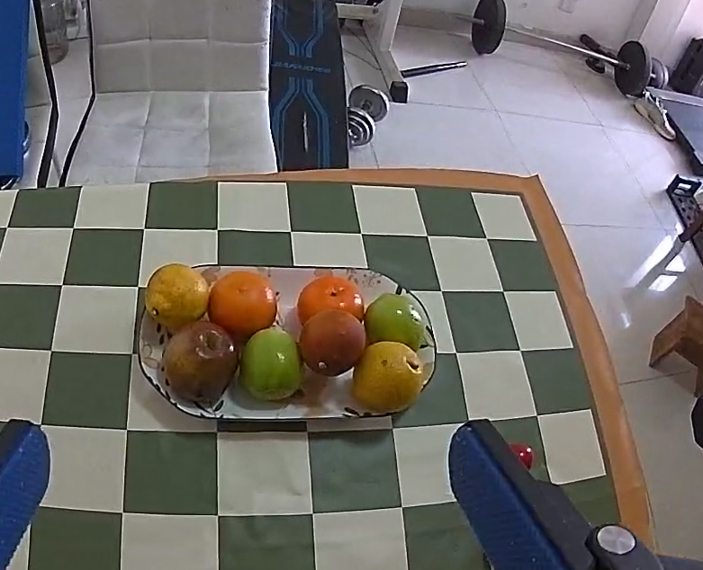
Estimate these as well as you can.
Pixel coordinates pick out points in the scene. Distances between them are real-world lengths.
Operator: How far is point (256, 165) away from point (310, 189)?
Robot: 45.6 cm
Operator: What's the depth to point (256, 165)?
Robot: 106.7 cm
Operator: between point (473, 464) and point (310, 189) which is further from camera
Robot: point (310, 189)
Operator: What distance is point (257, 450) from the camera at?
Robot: 46.5 cm
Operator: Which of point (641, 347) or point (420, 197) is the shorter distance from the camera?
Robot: point (420, 197)
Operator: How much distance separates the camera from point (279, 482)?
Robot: 45.4 cm
